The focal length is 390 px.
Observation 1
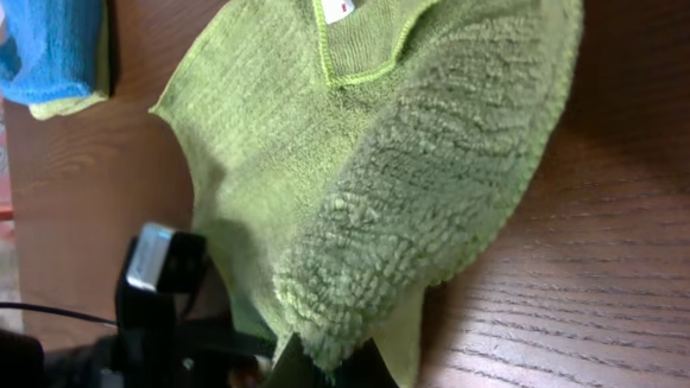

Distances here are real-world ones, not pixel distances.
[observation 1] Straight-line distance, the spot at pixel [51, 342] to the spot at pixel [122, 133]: 0.478 meters.
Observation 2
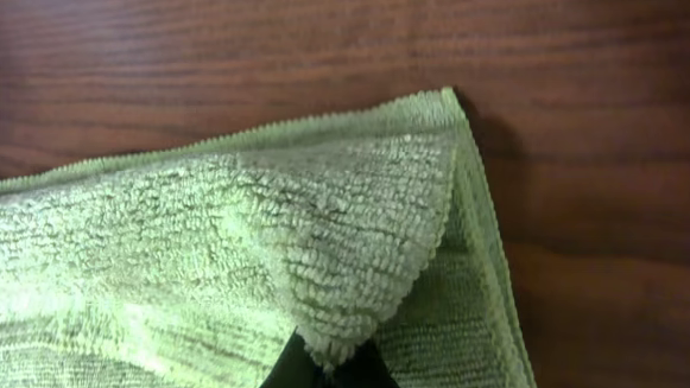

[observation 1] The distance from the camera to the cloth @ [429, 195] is 0.096 meters.
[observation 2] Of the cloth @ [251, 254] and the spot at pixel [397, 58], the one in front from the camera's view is the cloth @ [251, 254].
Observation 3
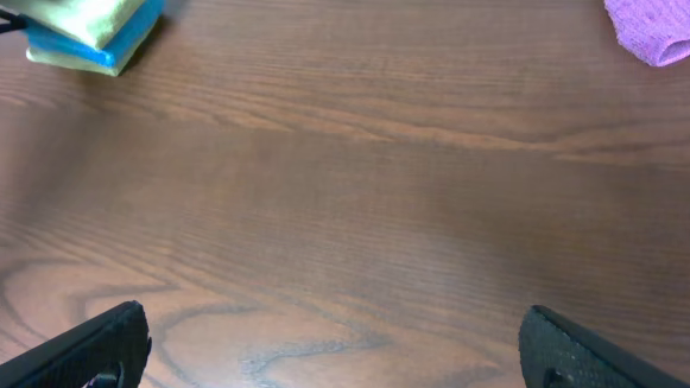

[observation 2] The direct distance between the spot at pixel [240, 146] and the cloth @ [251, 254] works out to 0.053 meters.
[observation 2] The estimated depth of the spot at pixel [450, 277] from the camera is 0.112 meters.
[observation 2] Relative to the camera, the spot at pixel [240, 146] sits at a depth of 0.149 meters.
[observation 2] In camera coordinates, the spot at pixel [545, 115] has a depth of 0.120 meters.
